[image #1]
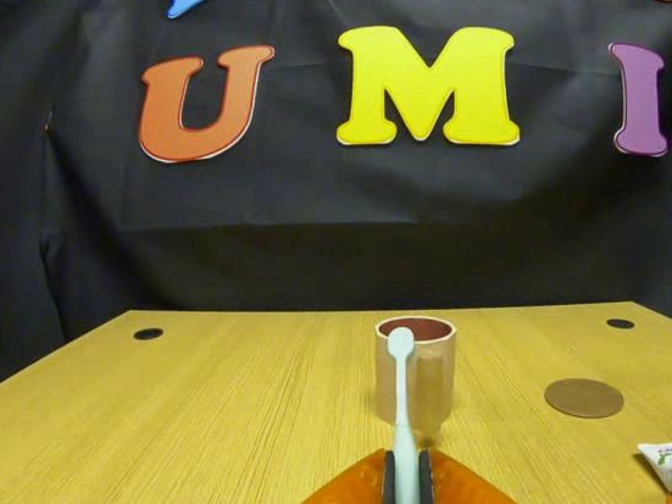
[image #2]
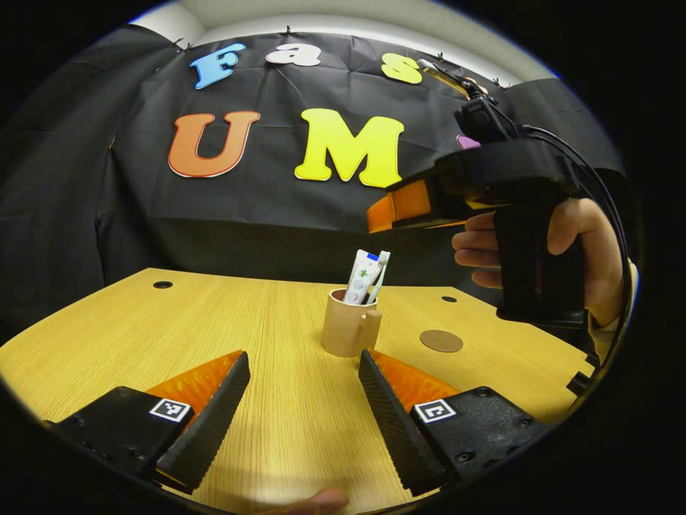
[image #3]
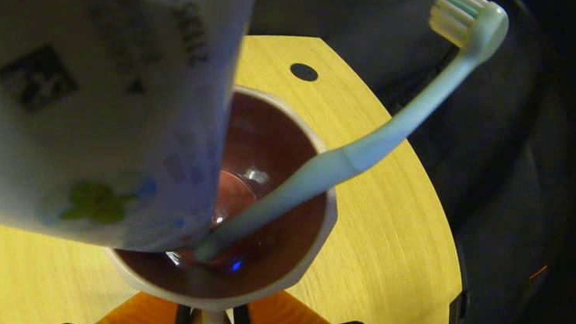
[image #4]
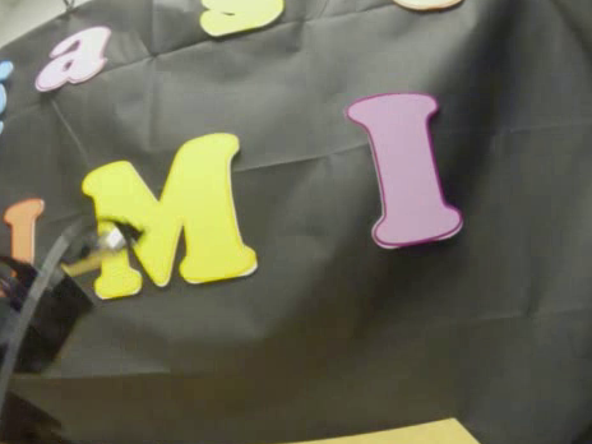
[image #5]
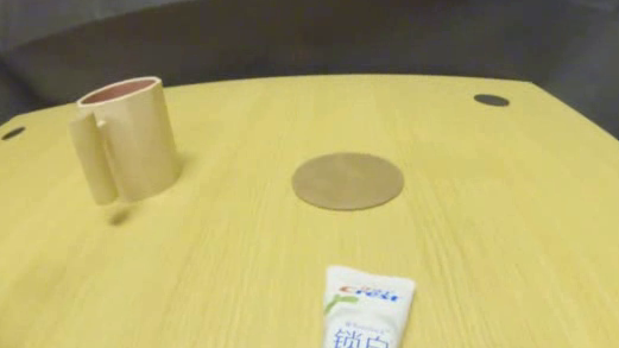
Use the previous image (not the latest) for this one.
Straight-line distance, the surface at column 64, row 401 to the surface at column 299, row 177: 737 mm.
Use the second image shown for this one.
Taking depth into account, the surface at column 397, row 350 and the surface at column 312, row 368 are 149 mm apart.
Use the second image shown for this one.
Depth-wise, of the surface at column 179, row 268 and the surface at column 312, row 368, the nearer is the surface at column 312, row 368.
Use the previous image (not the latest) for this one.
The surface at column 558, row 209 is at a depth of 604 mm.
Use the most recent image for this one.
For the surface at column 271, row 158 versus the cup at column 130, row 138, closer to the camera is the cup at column 130, row 138.
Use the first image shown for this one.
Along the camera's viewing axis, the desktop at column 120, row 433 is 301 mm out.
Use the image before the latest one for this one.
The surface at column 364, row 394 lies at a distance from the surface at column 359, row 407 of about 30 mm.
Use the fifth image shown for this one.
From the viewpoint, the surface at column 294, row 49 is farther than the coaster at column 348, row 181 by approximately 373 mm.
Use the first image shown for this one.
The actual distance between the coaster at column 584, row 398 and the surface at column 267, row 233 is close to 581 mm.
